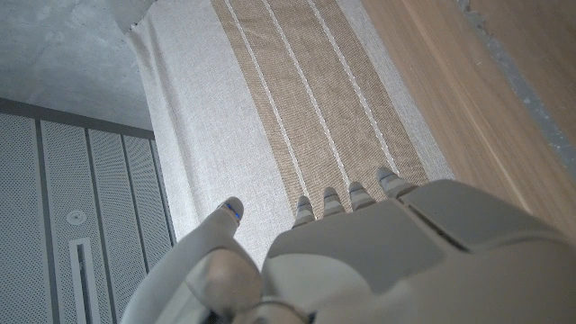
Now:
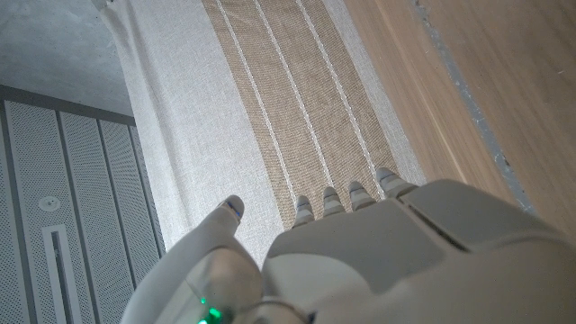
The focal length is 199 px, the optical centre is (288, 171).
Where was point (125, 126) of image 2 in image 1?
[147, 140]
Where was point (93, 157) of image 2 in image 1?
[116, 171]
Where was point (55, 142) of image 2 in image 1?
[83, 158]
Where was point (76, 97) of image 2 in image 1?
[102, 115]
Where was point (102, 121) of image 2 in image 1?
[125, 137]
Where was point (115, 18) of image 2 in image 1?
[138, 40]
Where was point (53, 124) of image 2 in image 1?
[82, 141]
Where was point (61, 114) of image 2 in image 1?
[89, 131]
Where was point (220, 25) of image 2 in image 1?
[237, 42]
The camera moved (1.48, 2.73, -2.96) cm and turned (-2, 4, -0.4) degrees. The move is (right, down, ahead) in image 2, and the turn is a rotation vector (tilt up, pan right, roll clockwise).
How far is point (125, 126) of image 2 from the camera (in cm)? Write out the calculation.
Same point in image 1: (147, 140)
Lens distortion: small
Without the rotation = (147, 140) rotated by (2, -4, 0.4) degrees = (124, 130)
Shift in y = 130 − 126 = 4 px, too small to triangulate
Depth by eye ≈ 135.6 cm
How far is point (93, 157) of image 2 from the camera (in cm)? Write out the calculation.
Same point in image 1: (116, 171)
Lens distortion: small
Without the rotation = (116, 171) rotated by (2, -4, 0.4) degrees = (90, 162)
Shift in y = 162 − 157 = 5 px, too small to triangulate
Depth by eye ≈ 112.7 cm
